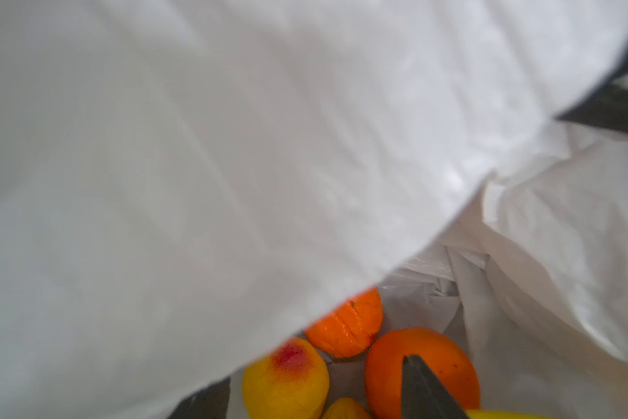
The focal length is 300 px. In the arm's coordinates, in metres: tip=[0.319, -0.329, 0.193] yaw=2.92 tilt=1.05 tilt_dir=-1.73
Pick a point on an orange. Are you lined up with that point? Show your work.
Orange: at (344, 334)
Where the gripper would land if lowered straight down: (332, 397)
Error right in the image ≈ 0.011 m
Error up in the image ≈ 0.035 m
Image right, in the arm's axes = (cos(yaw), sin(yaw)) = (cos(2.92), sin(2.92)) = (-0.976, 0.220)
Image up, in the arm's axes = (-sin(yaw), cos(yaw)) = (-0.220, -0.976)
Move = error right × image right + error up × image up = 0.011 × (-0.976, 0.220) + 0.035 × (-0.220, -0.976) = (-0.018, -0.032) m
Goal = tip + move = (0.319, -0.329) + (-0.018, -0.032) = (0.301, -0.361) m
Distance to move = √((-0.018)² + (-0.032)²) = 0.037 m
Lined up (within 0.02 m)? 0.037 ≥ 0.02, so no
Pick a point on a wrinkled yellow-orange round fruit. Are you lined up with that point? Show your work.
Wrinkled yellow-orange round fruit: at (287, 380)
Where the gripper would land if lowered straight down: (332, 397)
Error right in the image ≈ -0.031 m
Error up in the image ≈ 0.008 m
Image right, in the arm's axes = (cos(yaw), sin(yaw)) = (cos(2.92), sin(2.92)) = (-0.976, 0.220)
Image up, in the arm's axes = (-sin(yaw), cos(yaw)) = (-0.220, -0.976)
Move = error right × image right + error up × image up = -0.031 × (-0.976, 0.220) + 0.008 × (-0.220, -0.976) = (0.028, -0.015) m
Goal = tip + move = (0.319, -0.329) + (0.028, -0.015) = (0.347, -0.344) m
Distance to move = √(0.028² + (-0.015)²) = 0.032 m
Lined up (within 0.02 m)? 0.032 ≥ 0.02, so no
